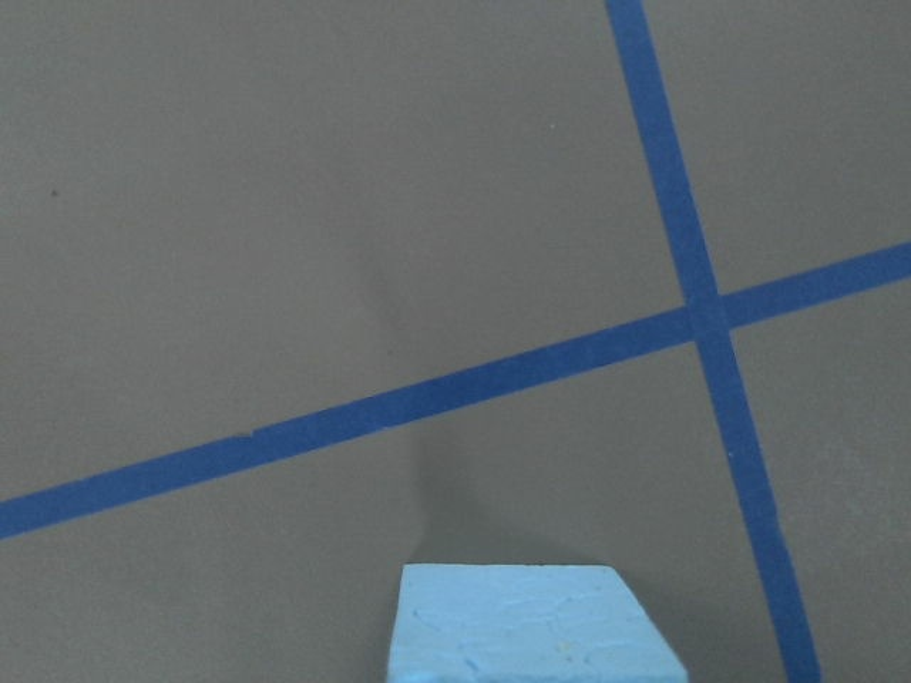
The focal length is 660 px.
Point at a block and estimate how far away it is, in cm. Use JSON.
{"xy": [473, 622], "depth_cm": 14.9}
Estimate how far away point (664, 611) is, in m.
0.19
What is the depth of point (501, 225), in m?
0.18
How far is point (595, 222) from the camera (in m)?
0.19
